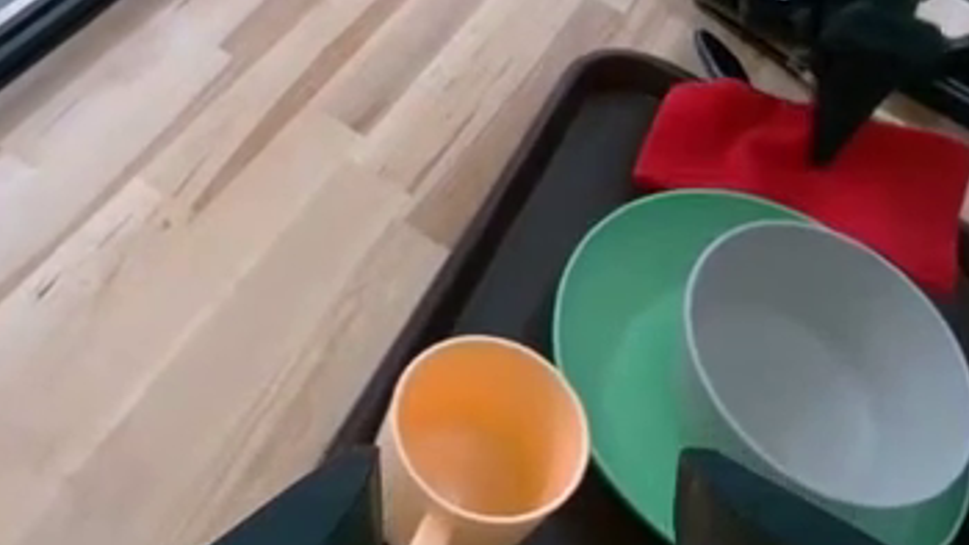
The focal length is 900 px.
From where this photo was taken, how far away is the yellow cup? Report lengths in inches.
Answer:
Depth: 16.7 inches.
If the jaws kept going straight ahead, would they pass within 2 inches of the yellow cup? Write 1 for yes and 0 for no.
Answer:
0
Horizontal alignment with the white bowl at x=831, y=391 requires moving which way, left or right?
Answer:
It's right for the white bowl.
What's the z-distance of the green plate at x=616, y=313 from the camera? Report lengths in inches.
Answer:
20.5 inches or so.
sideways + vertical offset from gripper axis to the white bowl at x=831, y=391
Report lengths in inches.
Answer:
Move the gripper 7.9 inches right and 5.8 inches down.
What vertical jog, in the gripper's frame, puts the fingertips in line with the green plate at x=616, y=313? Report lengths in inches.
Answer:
Move 4.3 inches down.
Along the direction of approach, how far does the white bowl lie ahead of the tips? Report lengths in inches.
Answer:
About 14.7 inches along the axis.
